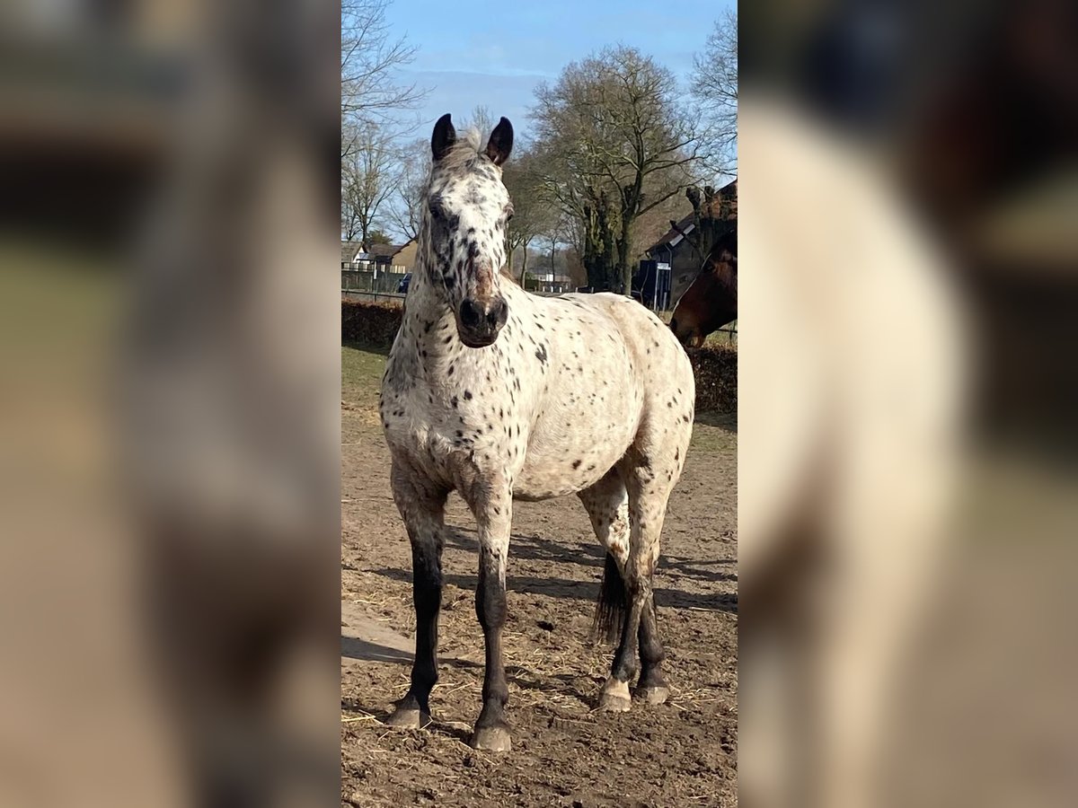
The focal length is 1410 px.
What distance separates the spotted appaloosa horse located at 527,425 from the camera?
458 cm.
